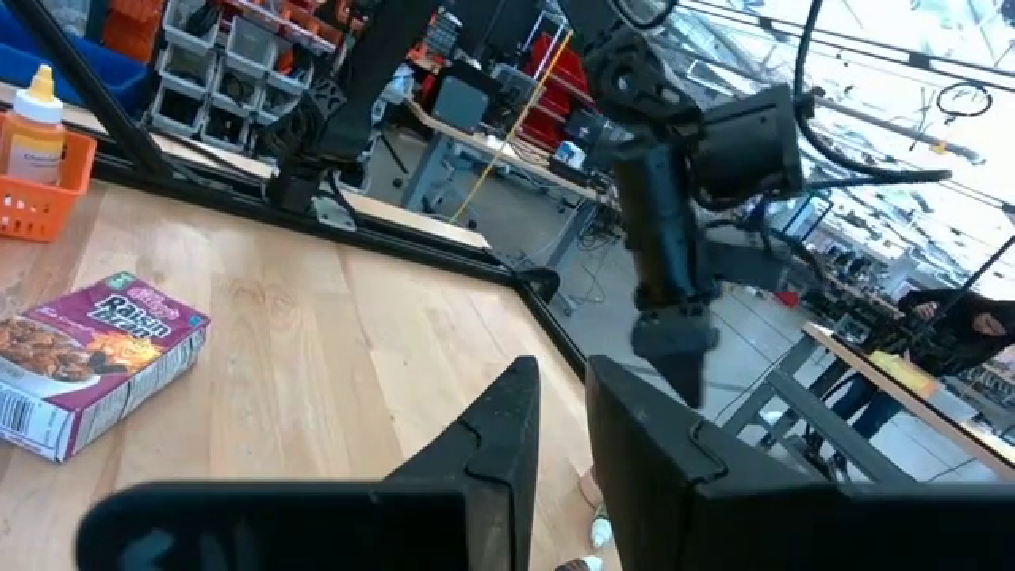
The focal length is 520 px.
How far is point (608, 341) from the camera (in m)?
3.142
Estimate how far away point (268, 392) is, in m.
0.395
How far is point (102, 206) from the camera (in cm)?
47.9
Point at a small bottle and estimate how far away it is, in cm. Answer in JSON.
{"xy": [34, 135], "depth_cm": 39.4}
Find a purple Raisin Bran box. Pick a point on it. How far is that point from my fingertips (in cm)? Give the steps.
Where the fingertips would meet: at (560, 375), depth ~ 10.9 cm
Purple Raisin Bran box: at (103, 343), depth ~ 30.7 cm
Forward = object depth - fingertip depth = 30.7 - 10.9 = 19.8 cm
Right of the fingertips ~ -25.6 cm
Down from the fingertips ~ 1.5 cm
Total distance = sqrt(forward**2 + right**2 + down**2) = sqrt(19.8**2 + (-25.6)**2 + 1.5**2) = 32.4 cm
